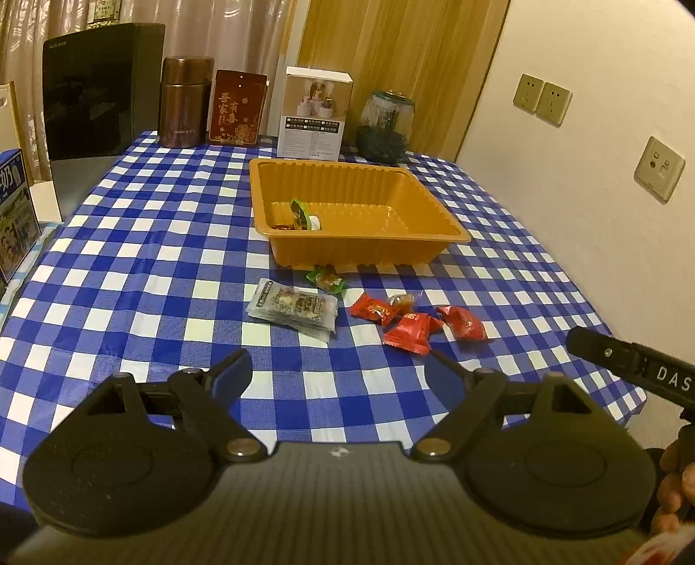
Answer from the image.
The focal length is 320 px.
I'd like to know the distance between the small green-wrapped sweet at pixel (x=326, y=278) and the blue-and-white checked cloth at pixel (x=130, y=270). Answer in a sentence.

My estimate is 22.8 cm.

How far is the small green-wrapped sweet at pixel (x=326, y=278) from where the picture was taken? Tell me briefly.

36.8 cm or so.

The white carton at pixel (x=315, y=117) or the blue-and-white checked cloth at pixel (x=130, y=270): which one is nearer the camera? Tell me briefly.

the blue-and-white checked cloth

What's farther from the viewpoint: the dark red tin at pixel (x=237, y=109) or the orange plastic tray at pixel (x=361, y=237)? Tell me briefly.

the dark red tin

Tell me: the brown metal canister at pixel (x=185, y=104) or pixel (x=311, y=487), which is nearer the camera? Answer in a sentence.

Pixel (x=311, y=487) is closer.

